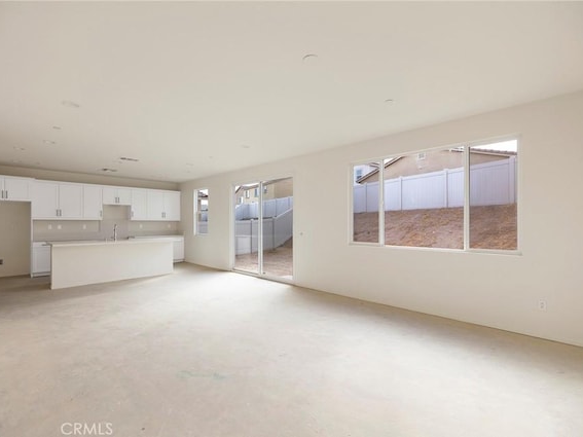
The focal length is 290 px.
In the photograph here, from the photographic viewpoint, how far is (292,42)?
2.16m

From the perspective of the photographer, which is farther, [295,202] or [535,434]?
[295,202]

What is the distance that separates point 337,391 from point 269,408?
555mm

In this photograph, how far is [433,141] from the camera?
13.4ft

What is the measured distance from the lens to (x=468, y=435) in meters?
1.78

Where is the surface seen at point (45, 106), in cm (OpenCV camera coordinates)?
(-283, -129, 326)

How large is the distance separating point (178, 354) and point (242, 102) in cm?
272

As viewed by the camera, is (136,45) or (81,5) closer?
(81,5)

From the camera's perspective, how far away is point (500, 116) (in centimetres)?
354

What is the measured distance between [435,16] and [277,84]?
1415 mm

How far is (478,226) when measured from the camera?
3803 mm

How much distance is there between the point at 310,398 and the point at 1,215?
8.31 metres

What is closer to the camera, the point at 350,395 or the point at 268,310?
the point at 350,395

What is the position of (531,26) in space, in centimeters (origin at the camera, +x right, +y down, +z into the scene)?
(165, -133, 204)

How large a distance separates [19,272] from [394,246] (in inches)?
338

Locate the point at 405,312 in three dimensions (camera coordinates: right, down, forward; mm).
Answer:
(1629, 1340, 4178)

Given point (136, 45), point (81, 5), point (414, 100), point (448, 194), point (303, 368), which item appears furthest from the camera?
point (448, 194)

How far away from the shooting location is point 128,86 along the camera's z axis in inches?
112

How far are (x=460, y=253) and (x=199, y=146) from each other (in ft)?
14.3

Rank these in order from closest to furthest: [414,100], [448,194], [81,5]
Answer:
[81,5], [414,100], [448,194]

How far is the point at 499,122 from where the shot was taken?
355 cm

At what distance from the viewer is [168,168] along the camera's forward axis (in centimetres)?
700

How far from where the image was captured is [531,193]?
3.34 metres
